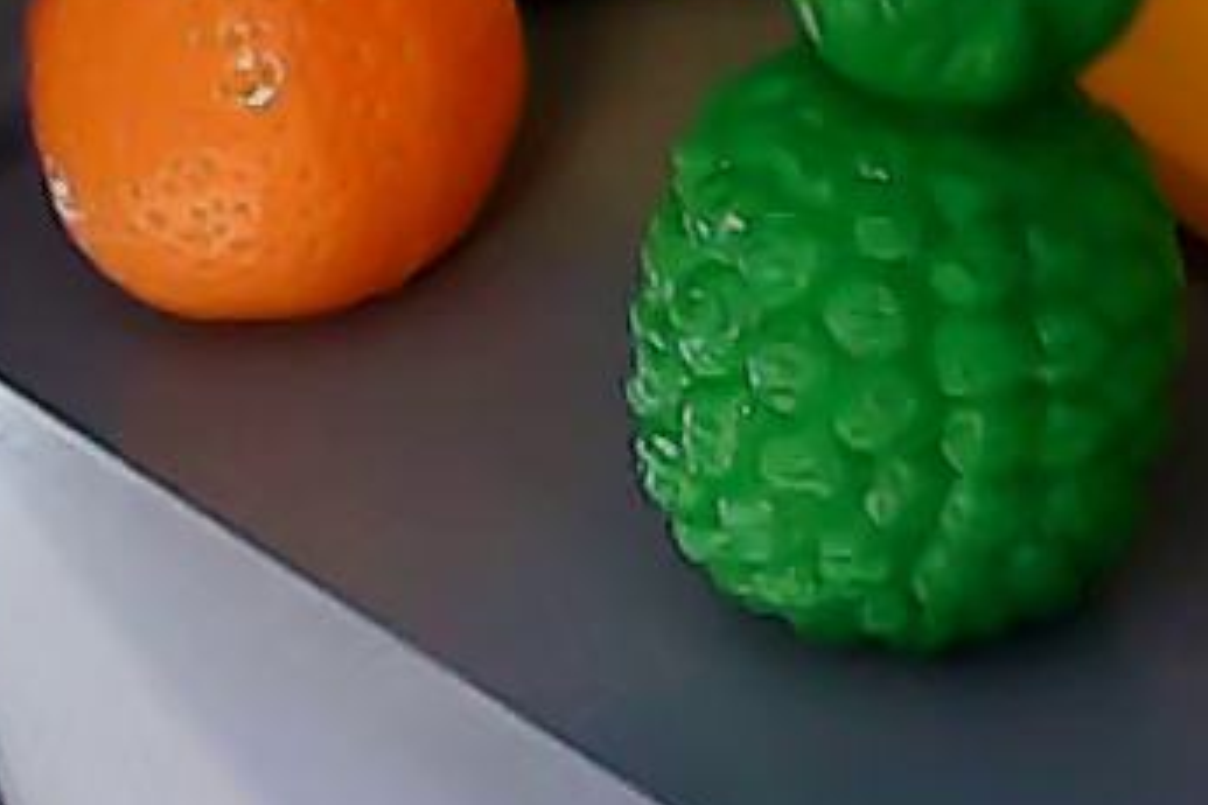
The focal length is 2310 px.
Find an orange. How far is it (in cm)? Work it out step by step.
Pixel: (274, 68)
Edge pixels: (26, 71), (523, 71)
Span in the image = 523 - 26 = 497 px
Physical span ≈ 4.9 cm
Depth = focal length · physical span / span in the image = 2310 · 4.9 / 497 = 22.8 cm
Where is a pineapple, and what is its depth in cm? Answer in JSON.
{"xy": [919, 362], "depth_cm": 15.7}
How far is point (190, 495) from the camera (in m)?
0.212
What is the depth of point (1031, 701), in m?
0.178
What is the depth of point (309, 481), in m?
0.210
